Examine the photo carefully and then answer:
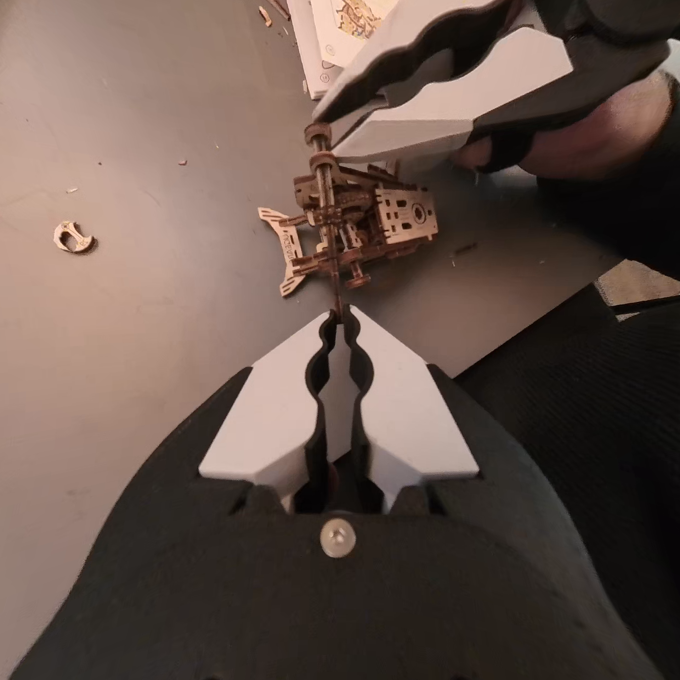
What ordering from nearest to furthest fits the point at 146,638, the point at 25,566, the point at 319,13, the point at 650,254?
the point at 146,638 → the point at 25,566 → the point at 319,13 → the point at 650,254

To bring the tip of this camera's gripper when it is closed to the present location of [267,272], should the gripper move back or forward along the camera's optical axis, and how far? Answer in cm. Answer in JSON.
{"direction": "forward", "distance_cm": 3.6}

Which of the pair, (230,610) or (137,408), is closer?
(230,610)

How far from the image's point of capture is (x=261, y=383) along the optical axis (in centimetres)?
8.8

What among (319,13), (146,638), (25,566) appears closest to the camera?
(146,638)

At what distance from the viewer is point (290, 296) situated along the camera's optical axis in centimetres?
19.0

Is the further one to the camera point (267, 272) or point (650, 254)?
point (650, 254)

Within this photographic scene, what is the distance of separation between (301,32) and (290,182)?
0.359 feet

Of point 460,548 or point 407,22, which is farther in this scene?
point 407,22

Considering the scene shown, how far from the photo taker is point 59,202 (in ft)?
0.536

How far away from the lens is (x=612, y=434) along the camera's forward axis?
5.69 inches

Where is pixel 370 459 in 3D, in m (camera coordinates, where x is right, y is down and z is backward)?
(0.007, 0.029, -0.069)

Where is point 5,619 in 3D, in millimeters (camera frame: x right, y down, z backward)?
(-168, 140, -143)

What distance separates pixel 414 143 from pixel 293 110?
0.401ft

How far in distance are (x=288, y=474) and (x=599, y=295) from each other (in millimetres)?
334

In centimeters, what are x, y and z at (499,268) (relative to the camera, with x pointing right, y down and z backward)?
(12.9, -5.8, -23.0)

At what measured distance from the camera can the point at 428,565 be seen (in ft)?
0.151

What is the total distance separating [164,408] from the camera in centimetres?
16.8

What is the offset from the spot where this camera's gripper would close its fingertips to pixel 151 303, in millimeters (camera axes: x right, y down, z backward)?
(-113, -6, -19)

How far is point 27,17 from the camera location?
0.548 ft

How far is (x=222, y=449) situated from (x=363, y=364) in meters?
0.050

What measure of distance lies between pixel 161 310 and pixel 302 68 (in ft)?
0.648

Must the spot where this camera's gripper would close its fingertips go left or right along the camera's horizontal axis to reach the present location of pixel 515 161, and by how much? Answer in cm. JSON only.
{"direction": "right", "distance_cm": 9.4}

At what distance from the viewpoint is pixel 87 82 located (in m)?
0.172

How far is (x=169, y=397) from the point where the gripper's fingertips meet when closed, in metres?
0.114

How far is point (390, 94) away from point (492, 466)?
181mm

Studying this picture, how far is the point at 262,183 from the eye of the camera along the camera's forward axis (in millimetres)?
192
